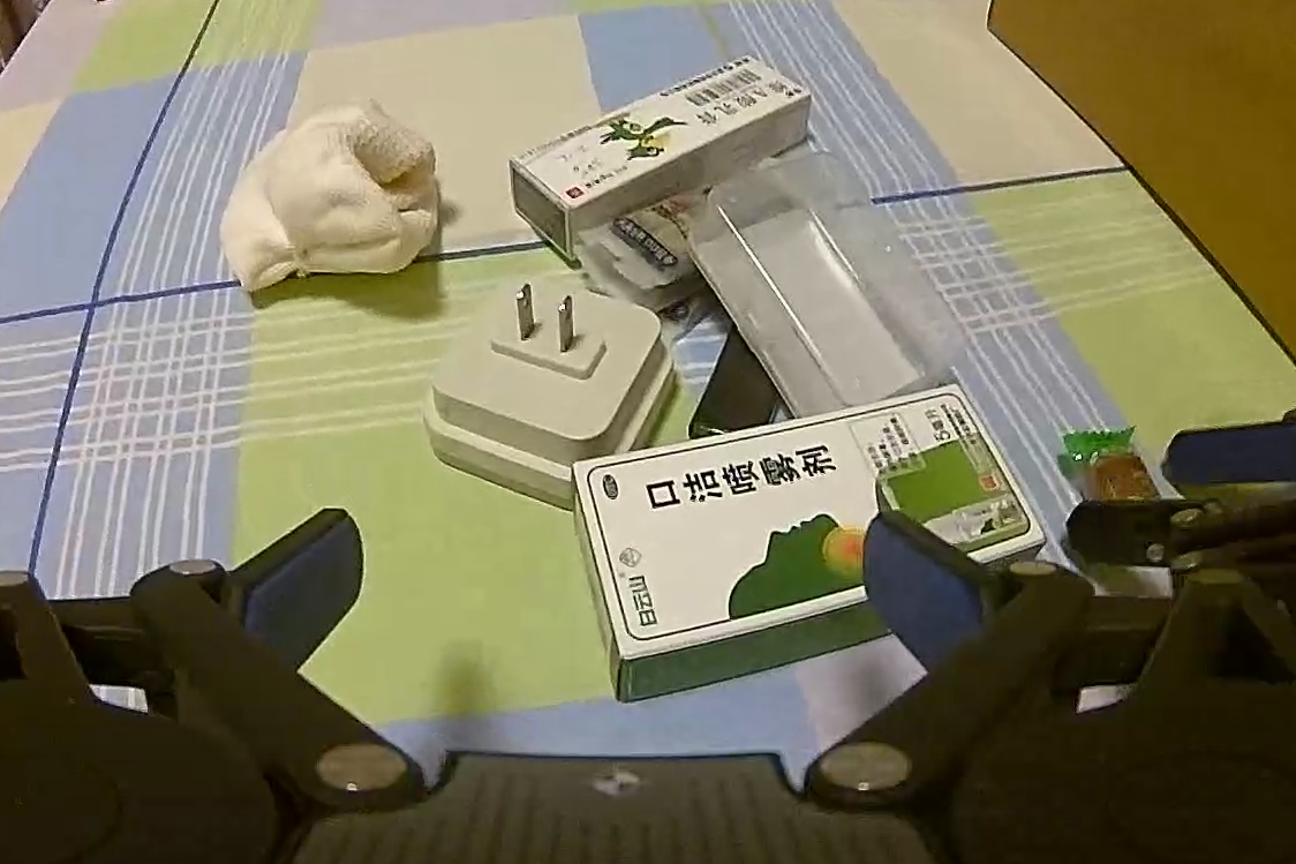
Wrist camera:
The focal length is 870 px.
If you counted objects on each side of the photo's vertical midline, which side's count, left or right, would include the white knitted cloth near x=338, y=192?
Left.
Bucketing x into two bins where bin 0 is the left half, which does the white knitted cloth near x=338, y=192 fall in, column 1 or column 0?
Column 0.
